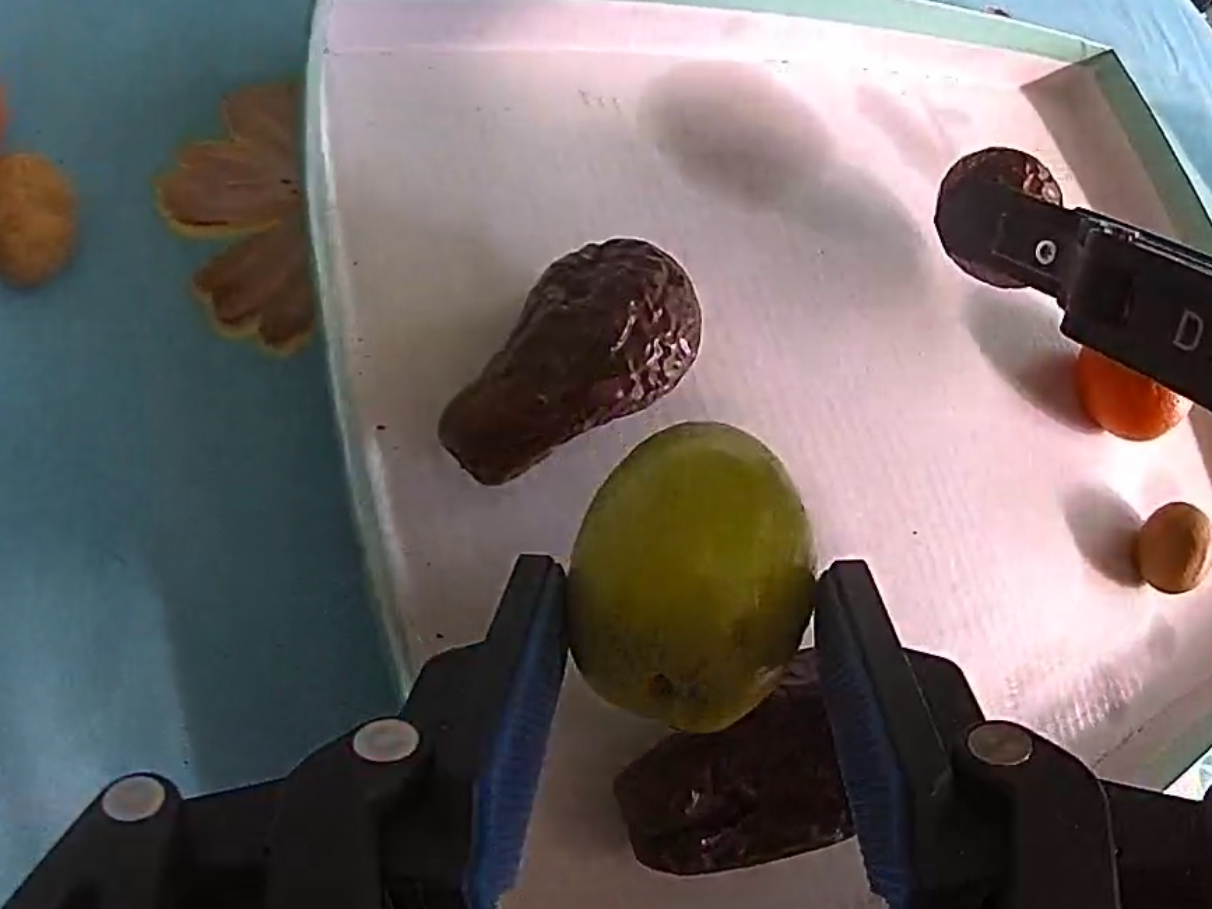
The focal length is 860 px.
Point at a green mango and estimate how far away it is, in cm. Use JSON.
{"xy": [694, 551], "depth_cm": 11.2}
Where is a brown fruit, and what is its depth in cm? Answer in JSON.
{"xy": [25, 204], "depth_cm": 12.9}
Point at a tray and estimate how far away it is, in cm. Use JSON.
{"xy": [499, 109], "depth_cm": 20.0}
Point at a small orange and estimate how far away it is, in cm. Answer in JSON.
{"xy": [1121, 400], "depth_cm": 23.0}
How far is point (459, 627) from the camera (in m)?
0.148
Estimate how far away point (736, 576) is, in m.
0.111
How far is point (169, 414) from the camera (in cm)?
14.4
